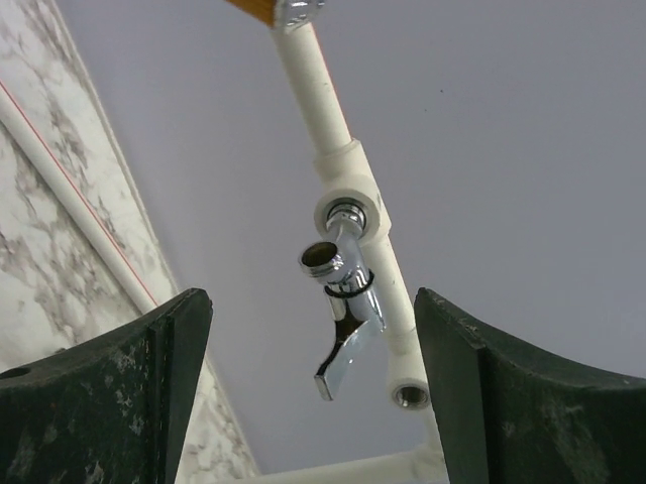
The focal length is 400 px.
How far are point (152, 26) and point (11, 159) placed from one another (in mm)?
282

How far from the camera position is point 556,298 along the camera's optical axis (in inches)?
22.20

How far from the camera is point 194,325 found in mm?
130

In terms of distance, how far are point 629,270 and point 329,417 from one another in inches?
20.28

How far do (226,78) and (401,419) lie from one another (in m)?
0.617

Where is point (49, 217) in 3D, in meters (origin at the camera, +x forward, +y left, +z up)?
(0.475, 0.335, 0.034)

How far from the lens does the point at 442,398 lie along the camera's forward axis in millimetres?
113

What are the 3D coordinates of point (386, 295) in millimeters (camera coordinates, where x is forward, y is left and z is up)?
(280, -42, -36)

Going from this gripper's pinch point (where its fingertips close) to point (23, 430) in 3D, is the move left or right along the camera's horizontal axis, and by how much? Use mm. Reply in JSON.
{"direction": "left", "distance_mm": 39}

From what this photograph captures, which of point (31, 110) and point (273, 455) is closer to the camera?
point (31, 110)

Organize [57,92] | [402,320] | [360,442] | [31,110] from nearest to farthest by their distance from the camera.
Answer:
[402,320]
[31,110]
[57,92]
[360,442]

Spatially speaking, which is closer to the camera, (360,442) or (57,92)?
(57,92)

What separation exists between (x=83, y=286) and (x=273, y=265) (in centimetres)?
26.4

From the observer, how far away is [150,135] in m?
0.622

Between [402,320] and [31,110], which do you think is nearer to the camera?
[402,320]

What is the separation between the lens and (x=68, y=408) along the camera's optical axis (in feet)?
0.223

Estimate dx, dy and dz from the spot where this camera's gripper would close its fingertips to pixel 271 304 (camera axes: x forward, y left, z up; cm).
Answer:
(50.6, 8.5, -7.8)

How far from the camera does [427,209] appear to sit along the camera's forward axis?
22.34 inches

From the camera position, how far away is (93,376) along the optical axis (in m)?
0.075

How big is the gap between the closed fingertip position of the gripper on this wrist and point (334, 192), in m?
0.086

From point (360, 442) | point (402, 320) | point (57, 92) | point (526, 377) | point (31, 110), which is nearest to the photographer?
point (526, 377)

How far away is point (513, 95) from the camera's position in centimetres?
50.7

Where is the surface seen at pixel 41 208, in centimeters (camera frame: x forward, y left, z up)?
(46.6, 33.9, 4.4)

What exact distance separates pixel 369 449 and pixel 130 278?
494mm

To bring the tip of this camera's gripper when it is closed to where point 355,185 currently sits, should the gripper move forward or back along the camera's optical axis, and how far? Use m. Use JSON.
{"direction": "forward", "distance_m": 0.074}

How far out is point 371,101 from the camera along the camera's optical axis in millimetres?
546

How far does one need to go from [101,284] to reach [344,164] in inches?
16.91
